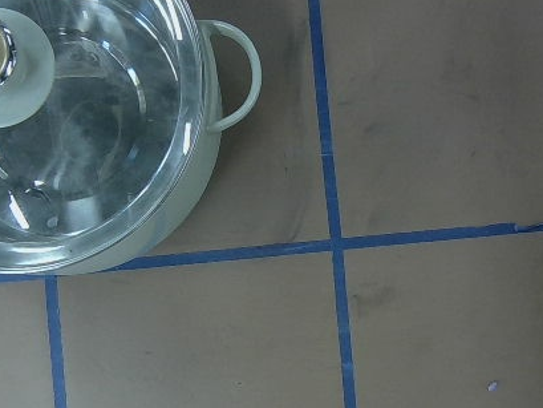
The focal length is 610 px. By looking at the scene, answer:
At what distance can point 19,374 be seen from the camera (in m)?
0.509

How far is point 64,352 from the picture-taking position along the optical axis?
511 mm

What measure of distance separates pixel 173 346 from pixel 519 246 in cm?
30.6

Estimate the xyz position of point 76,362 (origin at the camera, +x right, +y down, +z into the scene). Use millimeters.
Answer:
(-164, 133, 510)

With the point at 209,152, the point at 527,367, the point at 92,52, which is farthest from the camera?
the point at 527,367

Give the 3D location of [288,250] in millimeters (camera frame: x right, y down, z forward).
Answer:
(15, 39, 518)

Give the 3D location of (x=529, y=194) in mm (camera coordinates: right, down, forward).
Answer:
(219, -8, 524)

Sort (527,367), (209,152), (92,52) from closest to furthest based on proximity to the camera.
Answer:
(209,152) < (92,52) < (527,367)

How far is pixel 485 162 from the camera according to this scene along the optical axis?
525 millimetres

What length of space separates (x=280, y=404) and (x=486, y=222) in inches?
9.18

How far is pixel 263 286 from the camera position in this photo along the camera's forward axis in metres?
0.516

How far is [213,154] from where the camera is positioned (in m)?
0.463

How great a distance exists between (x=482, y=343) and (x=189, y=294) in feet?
0.828

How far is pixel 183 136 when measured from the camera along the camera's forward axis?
0.403m

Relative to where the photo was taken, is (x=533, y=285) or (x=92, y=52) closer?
(x=92, y=52)

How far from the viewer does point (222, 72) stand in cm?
52.4

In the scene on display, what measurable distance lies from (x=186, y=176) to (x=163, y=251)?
119 mm

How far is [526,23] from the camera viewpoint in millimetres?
533

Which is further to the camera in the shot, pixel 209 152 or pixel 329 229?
pixel 329 229

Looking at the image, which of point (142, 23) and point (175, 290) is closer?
point (142, 23)

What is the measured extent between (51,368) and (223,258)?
172 mm

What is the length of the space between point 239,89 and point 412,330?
0.821 feet

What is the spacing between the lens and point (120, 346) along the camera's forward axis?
1.678 feet
